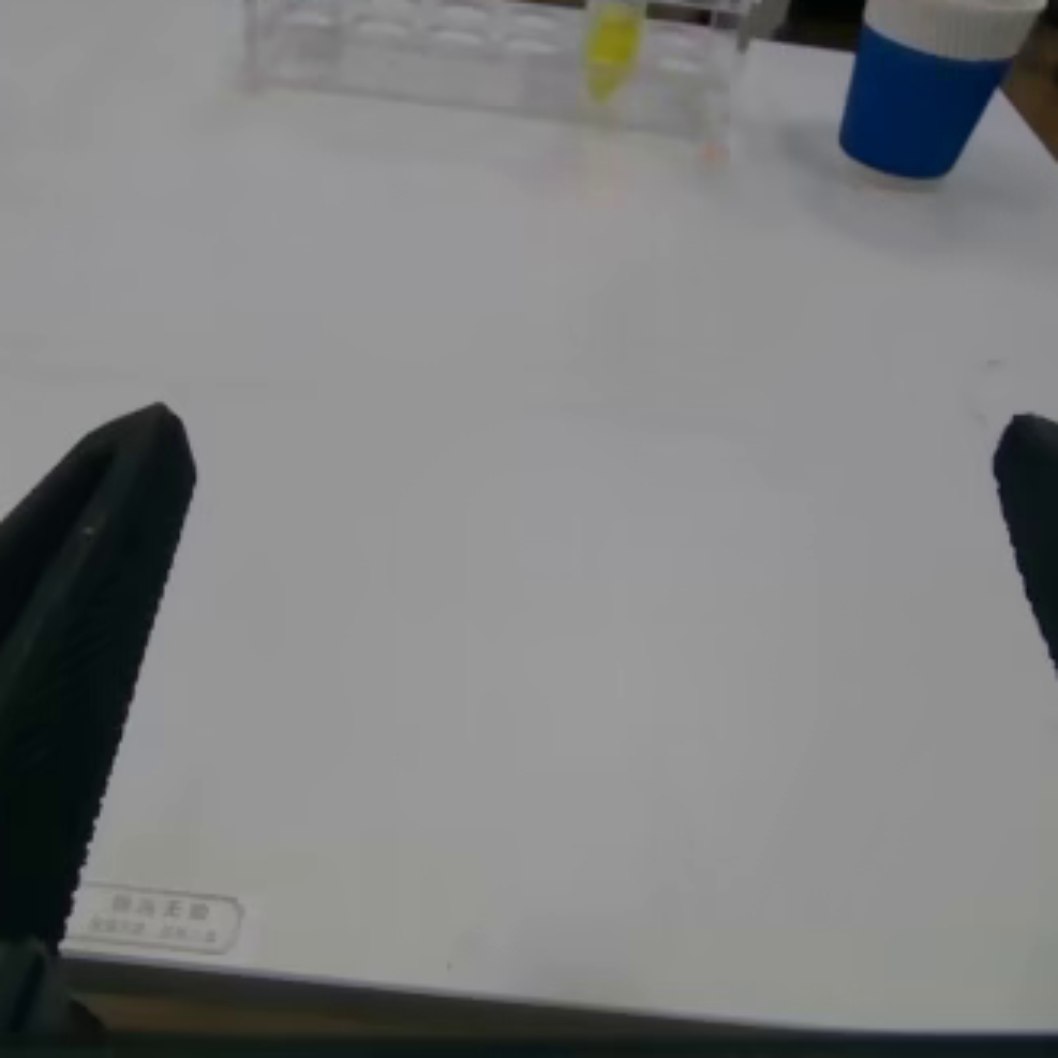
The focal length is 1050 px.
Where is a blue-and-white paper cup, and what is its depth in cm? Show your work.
Pixel: (943, 40)
Opposite edges: (858, 49), (999, 84)
Size in the image = sqrt((999 - 858)**2 + (84 - 49)**2) = 145 px
Physical size ~ 6.5 cm
Distance from the camera = focal length * physical size / size in the image = 1050 * 6.5 / 145 = 47.1 cm
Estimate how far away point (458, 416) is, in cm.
35.1
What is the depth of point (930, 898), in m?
0.24
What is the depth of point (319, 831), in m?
0.24
